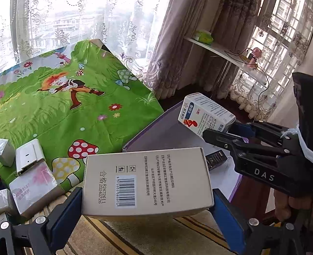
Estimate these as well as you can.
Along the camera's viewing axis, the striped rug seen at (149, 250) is 10.0 cm out.
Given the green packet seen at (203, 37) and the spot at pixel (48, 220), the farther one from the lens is the green packet seen at (203, 37).
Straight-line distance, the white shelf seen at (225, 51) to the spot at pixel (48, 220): 132.5 cm.
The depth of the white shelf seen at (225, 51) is 101.4 cm.
